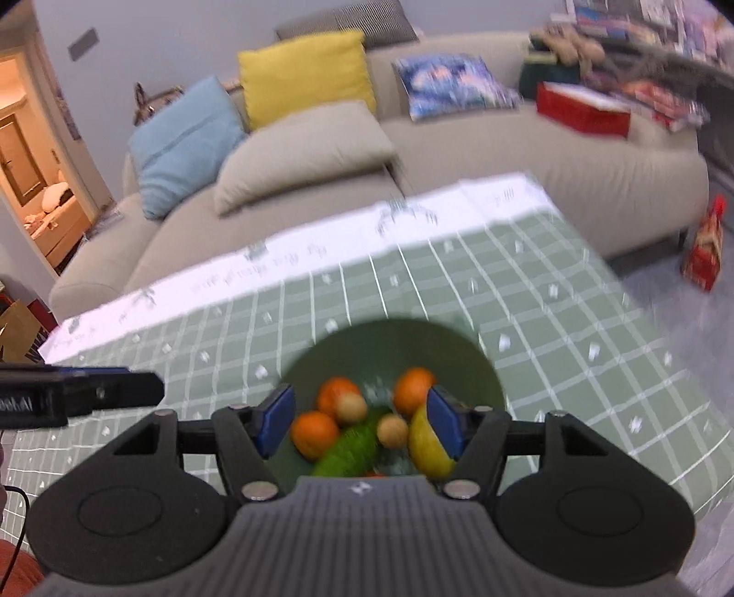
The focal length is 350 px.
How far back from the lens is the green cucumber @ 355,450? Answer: 9.7 inches.
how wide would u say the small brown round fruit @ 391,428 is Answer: 1.0 inches.
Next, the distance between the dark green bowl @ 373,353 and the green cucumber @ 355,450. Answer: 4.3 inches.
